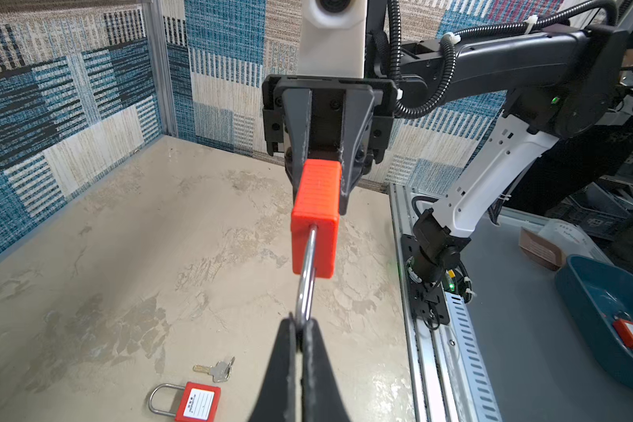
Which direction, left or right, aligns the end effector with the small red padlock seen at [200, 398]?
Left.

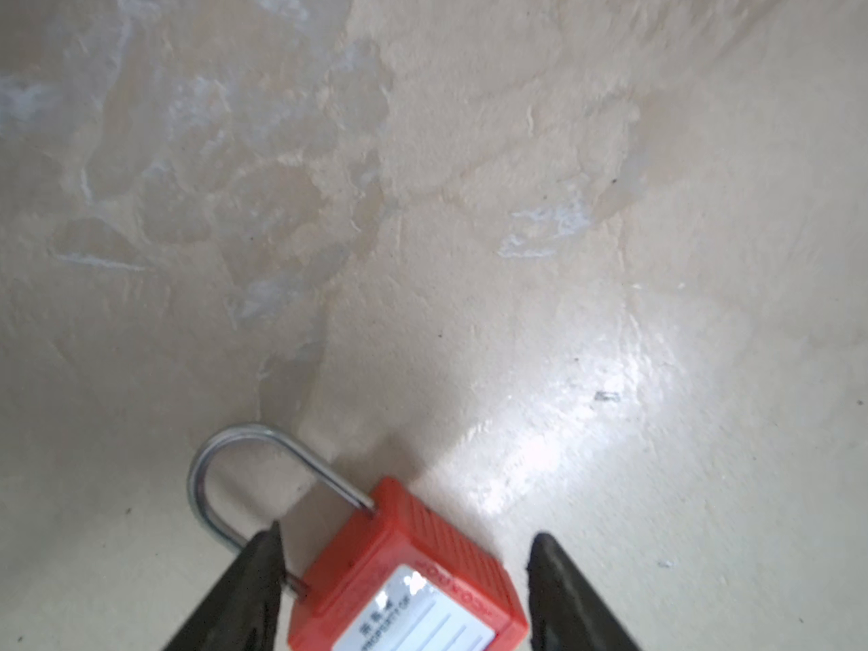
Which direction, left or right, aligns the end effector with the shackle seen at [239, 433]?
Left.

